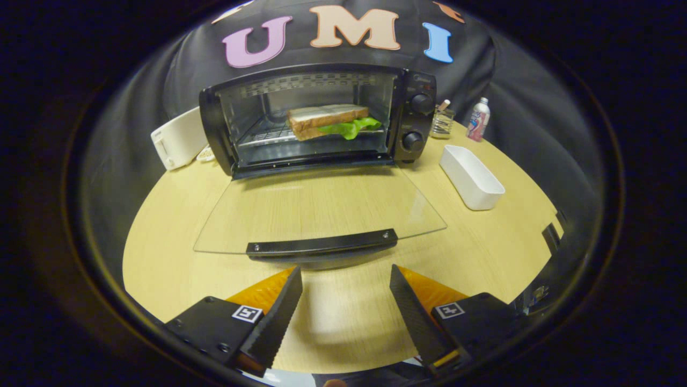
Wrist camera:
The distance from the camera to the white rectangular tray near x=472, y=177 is 20.6 centimetres.
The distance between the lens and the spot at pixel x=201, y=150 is 35.1 centimetres.
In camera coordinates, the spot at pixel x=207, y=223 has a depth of 19.6 centimetres.
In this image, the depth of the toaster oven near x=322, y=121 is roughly 19.7 centimetres.
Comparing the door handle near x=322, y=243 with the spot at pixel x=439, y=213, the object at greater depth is the spot at pixel x=439, y=213.
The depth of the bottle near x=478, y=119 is 40.3 centimetres.
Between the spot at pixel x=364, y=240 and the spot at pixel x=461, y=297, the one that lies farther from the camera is the spot at pixel x=364, y=240.
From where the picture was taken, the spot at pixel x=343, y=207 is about 22.3 centimetres away.
